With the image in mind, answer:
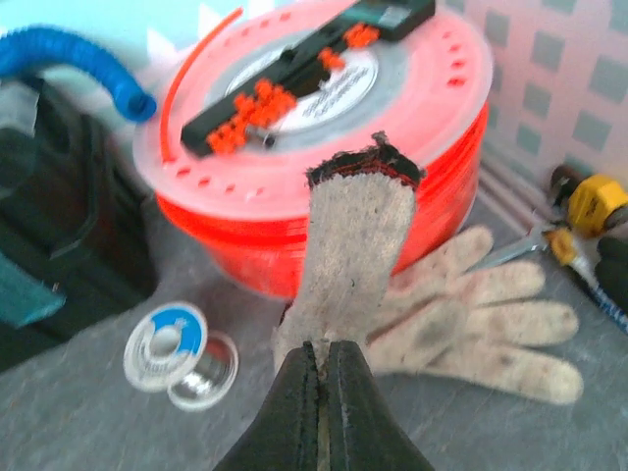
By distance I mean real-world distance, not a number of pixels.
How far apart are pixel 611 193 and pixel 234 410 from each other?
37.4cm

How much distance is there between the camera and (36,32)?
0.33 metres

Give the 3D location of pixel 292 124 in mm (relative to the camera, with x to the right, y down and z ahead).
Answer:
(-14, -84, 291)

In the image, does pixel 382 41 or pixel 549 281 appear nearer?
pixel 549 281

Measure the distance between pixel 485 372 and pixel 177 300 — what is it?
27.4 cm

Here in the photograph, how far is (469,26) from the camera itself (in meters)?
0.31

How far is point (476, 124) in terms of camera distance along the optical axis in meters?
0.29

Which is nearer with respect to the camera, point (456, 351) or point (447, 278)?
point (456, 351)

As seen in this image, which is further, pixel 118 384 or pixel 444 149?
pixel 118 384

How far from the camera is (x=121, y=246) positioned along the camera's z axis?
0.33 m

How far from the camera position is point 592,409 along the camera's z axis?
0.24 meters

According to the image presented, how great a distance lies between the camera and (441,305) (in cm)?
28.3

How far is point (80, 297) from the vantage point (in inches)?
12.92

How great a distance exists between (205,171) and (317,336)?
20.3cm

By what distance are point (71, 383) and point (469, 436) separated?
1.287ft

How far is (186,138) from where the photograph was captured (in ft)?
0.94

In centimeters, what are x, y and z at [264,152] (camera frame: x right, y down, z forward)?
(-3.4, -5.9, 27.8)
